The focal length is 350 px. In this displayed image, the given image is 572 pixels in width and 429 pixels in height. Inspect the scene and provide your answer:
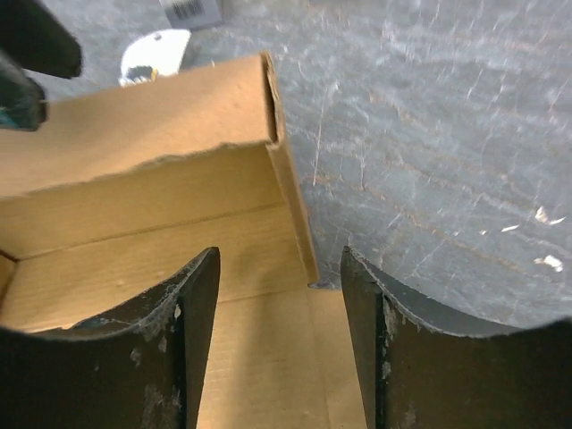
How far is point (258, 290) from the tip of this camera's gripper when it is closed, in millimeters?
34

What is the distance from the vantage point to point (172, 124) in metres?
0.110

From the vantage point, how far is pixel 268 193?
0.184m

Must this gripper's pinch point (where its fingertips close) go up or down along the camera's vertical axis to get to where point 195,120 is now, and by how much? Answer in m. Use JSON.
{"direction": "up", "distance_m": 0.048}

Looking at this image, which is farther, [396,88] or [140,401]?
[396,88]

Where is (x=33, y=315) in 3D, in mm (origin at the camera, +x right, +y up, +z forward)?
(-137, -55, 189)

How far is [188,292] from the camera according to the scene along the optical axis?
0.099m

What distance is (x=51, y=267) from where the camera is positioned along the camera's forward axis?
203 mm

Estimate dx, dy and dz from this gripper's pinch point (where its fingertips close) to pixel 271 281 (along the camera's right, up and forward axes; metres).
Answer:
(-0.004, -0.015, 0.027)

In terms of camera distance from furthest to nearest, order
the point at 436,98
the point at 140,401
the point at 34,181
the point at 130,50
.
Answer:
the point at 130,50 → the point at 436,98 → the point at 34,181 → the point at 140,401

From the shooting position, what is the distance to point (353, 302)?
123 millimetres

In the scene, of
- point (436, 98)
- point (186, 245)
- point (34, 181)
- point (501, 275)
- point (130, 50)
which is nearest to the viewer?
point (34, 181)

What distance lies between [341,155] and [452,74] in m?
0.096

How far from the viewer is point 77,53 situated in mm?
128

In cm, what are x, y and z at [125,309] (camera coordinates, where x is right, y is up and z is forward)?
(-3.9, -2.3, 8.6)

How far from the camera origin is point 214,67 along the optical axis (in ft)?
0.407

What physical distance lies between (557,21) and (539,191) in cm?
14.2

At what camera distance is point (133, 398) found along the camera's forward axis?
6.4cm

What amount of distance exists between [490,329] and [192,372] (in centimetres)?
8.0

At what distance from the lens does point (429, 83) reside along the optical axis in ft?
0.741

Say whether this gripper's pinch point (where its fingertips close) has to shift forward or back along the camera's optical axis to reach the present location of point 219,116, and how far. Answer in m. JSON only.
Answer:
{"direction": "back", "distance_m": 0.041}

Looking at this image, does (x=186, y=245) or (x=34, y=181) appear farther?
(x=186, y=245)

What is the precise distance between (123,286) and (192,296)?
0.340 ft

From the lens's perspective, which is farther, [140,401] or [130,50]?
[130,50]

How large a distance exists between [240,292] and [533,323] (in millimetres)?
133

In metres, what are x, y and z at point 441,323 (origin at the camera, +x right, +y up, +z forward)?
(0.033, -0.023, 0.072)

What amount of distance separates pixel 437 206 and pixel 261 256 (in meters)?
0.096
